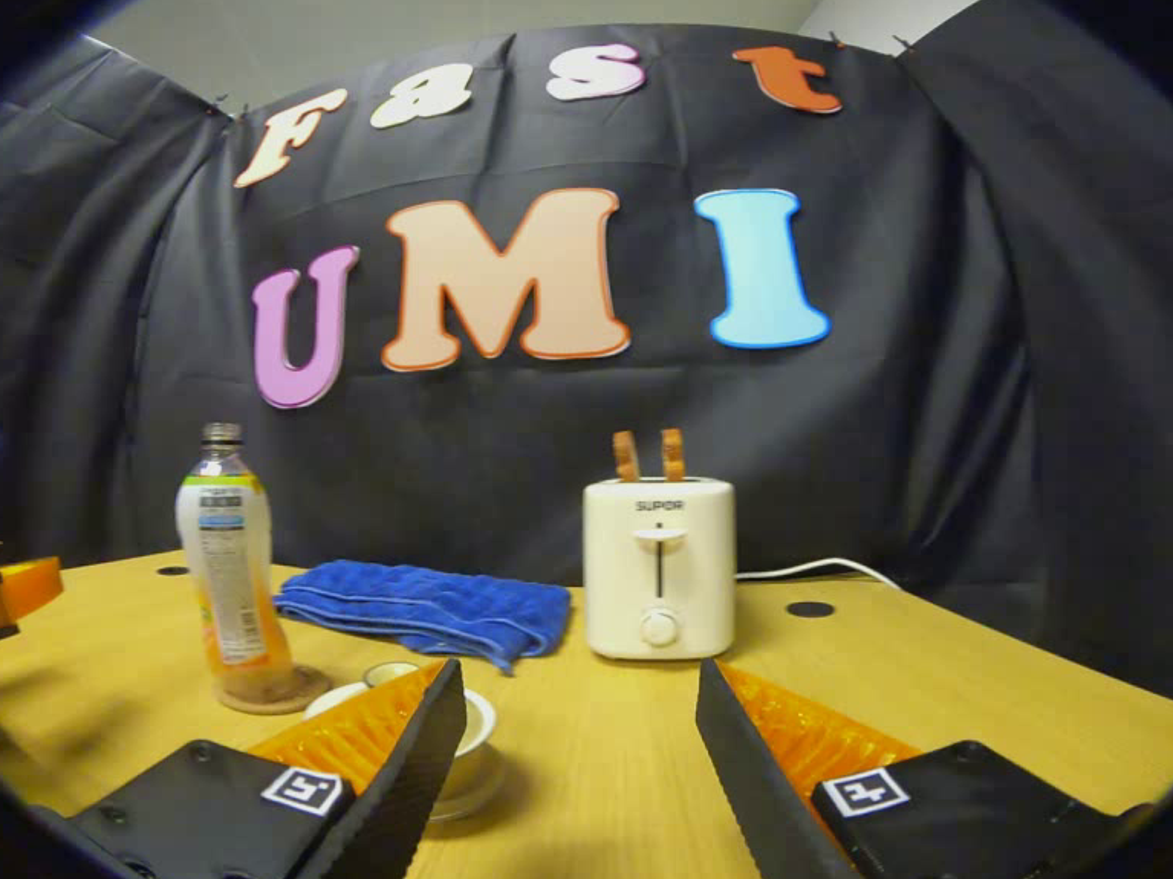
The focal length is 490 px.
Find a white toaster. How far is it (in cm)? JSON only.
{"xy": [655, 518], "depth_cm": 38.5}
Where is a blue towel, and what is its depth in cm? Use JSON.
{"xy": [450, 615], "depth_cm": 44.1}
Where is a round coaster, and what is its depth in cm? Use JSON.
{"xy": [308, 684], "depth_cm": 29.4}
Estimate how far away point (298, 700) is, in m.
0.266
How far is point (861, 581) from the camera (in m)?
0.596
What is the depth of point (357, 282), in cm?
73.4
